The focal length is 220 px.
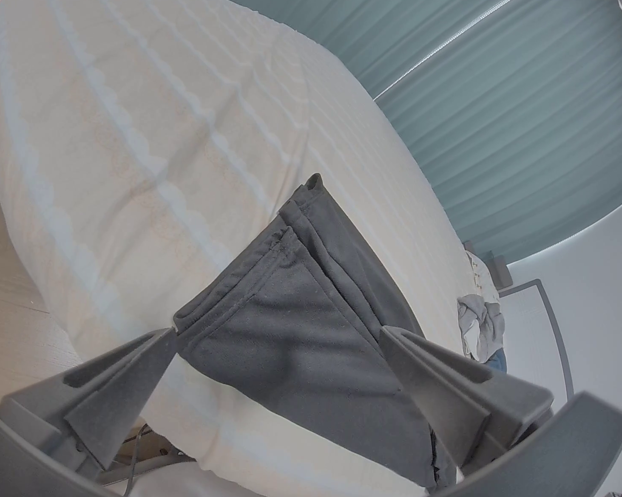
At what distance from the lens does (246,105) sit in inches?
8.93

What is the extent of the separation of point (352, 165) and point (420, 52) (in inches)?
57.08

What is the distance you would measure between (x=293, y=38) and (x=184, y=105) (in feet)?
2.250

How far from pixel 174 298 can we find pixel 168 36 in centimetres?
32.0

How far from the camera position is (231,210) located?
0.556 feet

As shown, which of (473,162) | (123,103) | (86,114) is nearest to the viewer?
(86,114)

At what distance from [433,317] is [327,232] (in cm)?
35.3

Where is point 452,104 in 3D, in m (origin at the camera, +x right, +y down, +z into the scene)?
(0.982, -0.916, 1.171)

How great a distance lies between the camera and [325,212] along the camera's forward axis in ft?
0.793

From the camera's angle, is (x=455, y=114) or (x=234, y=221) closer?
(x=234, y=221)

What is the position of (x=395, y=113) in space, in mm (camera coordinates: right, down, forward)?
(626, -925, 1355)

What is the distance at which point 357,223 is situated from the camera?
32.1 centimetres

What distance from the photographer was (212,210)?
0.513 ft

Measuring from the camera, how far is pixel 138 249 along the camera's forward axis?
0.357 feet

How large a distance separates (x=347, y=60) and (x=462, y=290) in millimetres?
1589

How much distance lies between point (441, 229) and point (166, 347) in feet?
3.265

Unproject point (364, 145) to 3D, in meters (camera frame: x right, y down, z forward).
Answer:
(0.137, -0.245, 0.499)

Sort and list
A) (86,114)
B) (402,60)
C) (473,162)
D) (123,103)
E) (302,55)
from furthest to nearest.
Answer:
(473,162), (402,60), (302,55), (123,103), (86,114)

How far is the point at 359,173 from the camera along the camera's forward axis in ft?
1.299

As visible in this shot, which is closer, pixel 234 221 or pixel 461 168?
pixel 234 221

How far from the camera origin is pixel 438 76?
1.102 meters

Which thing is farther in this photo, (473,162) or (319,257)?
(473,162)

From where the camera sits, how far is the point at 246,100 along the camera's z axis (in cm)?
23.0
